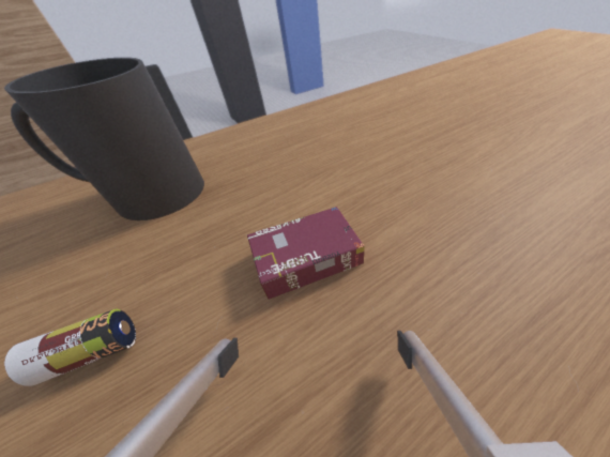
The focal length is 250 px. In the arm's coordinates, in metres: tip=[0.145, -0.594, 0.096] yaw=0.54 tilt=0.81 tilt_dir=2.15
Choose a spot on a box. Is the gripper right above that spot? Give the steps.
Box: pixel (304, 252)
Going straight down, the gripper lands at: (321, 355)
Error right in the image ≈ -0.010 m
Error up in the image ≈ 0.067 m
Image right, in the arm's axes = (cos(yaw), sin(yaw)) = (cos(0.54), sin(0.54)) = (0.858, 0.514)
Image up, in the arm's axes = (-sin(yaw), cos(yaw)) = (-0.514, 0.858)
Move = error right × image right + error up × image up = -0.010 × (0.858, 0.514) + 0.067 × (-0.514, 0.858) = (-0.043, 0.052) m
Target = tip + move = (0.145, -0.594) + (-0.043, 0.052) = (0.102, -0.542) m
Distance to move = √((-0.043)² + 0.052²) = 0.067 m
Lined up (within 0.02 m)? 0.067 ≥ 0.02, so no
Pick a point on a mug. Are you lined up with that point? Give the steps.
Mug: pixel (109, 134)
Going straight down, the gripper lands at: (321, 355)
Error right in the image ≈ -0.153 m
Error up in the image ≈ 0.146 m
Image right, in the arm's axes = (cos(yaw), sin(yaw)) = (cos(0.54), sin(0.54)) = (0.858, 0.514)
Image up, in the arm's axes = (-sin(yaw), cos(yaw)) = (-0.514, 0.858)
Move = error right × image right + error up × image up = -0.153 × (0.858, 0.514) + 0.146 × (-0.514, 0.858) = (-0.206, 0.047) m
Target = tip + move = (0.145, -0.594) + (-0.206, 0.047) = (-0.061, -0.547) m
Distance to move = √((-0.206)² + 0.047²) = 0.211 m
Lined up (within 0.02 m)? 0.211 ≥ 0.02, so no
